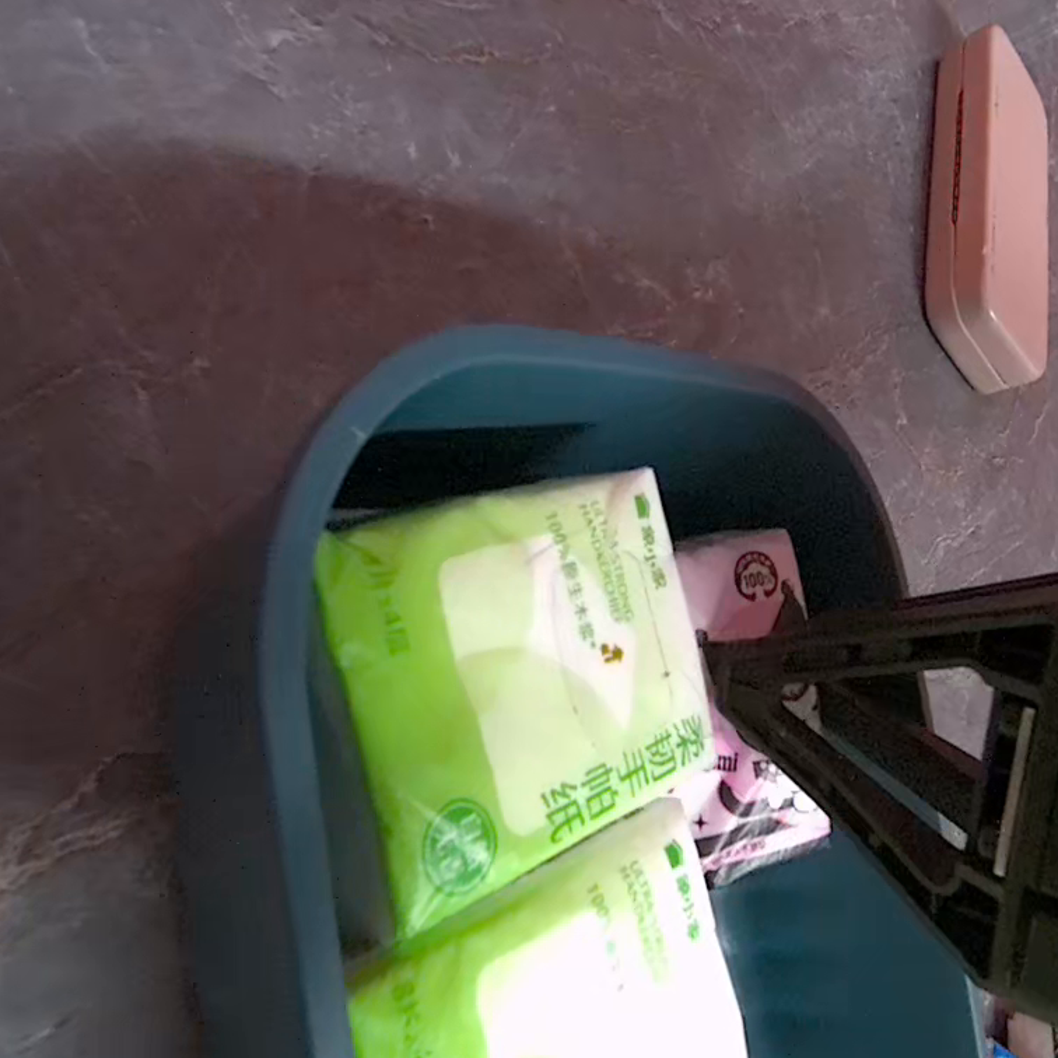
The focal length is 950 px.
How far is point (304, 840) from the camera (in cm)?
11.1
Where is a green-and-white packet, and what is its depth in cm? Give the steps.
Position in the image: (507, 615)
Endpoints: (475, 499), (562, 849)
Size in pixels = sqrt((562 - 475)**2 + (849 - 499)**2) = 361 px
Actual size ~ 5.1 cm
Distance = focal length * actual size / size in pixels = 950 * 5.1 / 361 = 13.4 cm
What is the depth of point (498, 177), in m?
0.24
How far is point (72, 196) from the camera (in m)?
0.16
